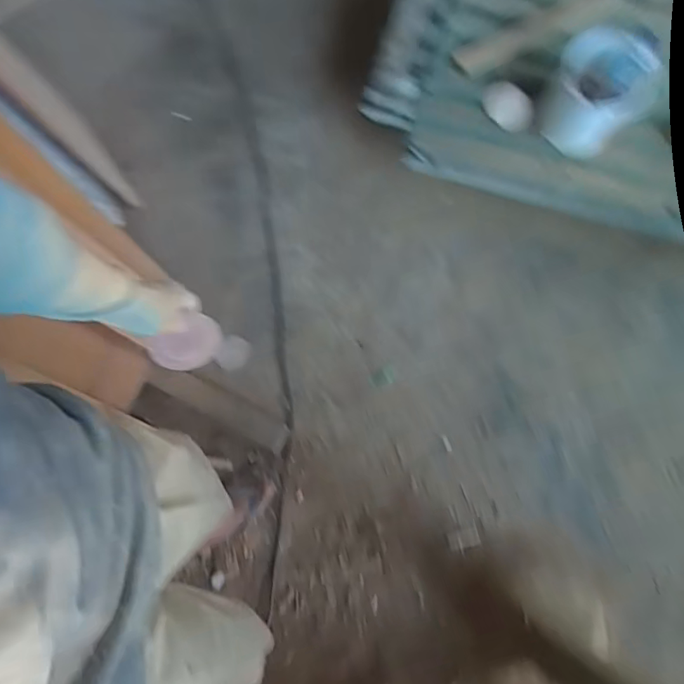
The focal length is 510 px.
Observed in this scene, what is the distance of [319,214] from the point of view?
1.480 meters

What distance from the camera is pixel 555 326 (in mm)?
1586

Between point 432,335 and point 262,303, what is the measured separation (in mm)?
510

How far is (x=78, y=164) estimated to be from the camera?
4.282 feet

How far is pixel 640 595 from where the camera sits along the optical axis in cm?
133.7

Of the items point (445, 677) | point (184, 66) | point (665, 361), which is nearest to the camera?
point (445, 677)

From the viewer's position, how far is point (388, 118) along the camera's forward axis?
1.353 meters

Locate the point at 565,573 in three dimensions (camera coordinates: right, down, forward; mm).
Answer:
(626, 649, 1432)

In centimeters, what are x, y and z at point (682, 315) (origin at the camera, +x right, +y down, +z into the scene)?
(99.4, -7.9, 148.9)

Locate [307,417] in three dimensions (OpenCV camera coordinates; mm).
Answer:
(-91, 199, 1348)

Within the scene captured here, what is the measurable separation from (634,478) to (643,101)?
101.8 centimetres

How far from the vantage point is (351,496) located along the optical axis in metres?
1.277

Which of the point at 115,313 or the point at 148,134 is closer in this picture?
the point at 115,313

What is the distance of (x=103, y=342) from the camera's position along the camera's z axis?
111.6 centimetres

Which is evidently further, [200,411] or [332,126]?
[332,126]

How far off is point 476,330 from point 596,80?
0.707 metres

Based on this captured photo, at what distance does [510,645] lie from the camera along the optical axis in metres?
1.112

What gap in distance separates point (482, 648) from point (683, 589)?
1.978 ft

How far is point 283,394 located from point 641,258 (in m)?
1.112

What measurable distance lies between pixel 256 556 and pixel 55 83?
1.452 m

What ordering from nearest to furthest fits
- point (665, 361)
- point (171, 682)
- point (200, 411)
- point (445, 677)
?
point (171, 682) → point (445, 677) → point (200, 411) → point (665, 361)

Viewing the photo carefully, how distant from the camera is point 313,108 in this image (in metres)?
1.669

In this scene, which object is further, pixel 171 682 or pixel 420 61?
pixel 420 61
